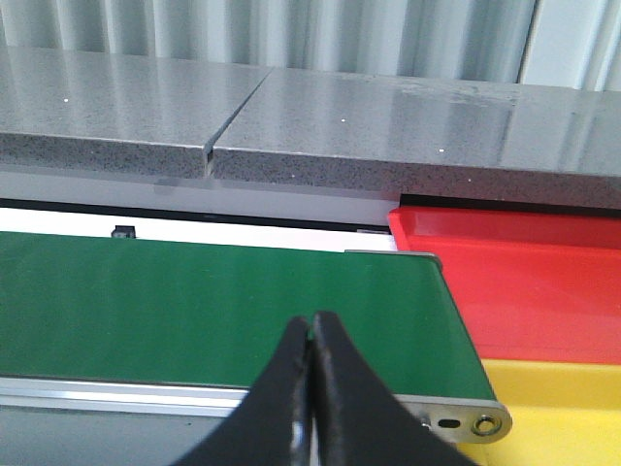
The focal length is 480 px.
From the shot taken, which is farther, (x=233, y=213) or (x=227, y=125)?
(x=227, y=125)

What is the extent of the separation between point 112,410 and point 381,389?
0.22 m

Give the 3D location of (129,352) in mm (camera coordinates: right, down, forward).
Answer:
(-99, 73, 267)

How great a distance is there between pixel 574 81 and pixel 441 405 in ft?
3.29

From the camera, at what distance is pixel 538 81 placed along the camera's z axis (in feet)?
3.38

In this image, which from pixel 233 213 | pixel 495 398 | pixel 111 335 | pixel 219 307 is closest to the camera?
pixel 495 398

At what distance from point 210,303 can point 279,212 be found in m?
0.27

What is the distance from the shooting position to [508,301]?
0.46 meters

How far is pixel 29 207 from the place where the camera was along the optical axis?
1.887 ft

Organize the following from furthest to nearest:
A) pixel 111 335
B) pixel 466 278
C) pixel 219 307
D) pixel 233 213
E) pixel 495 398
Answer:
pixel 233 213, pixel 466 278, pixel 219 307, pixel 111 335, pixel 495 398

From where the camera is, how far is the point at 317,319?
112mm

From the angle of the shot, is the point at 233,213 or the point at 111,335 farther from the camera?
the point at 233,213

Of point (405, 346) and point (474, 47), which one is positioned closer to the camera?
point (405, 346)

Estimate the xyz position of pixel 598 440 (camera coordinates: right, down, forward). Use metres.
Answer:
(0.193, 0.145, 0.320)

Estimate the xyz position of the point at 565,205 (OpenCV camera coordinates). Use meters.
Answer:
(0.299, -0.019, 0.560)

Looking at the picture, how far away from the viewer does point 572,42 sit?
3.248 feet

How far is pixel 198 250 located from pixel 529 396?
0.26 meters

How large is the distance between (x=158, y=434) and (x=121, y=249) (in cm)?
15.4

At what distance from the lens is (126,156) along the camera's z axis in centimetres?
52.7

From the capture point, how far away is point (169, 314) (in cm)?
30.0

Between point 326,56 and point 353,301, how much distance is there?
0.82 m

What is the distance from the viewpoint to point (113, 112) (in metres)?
0.62

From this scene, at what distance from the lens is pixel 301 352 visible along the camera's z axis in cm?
9.4
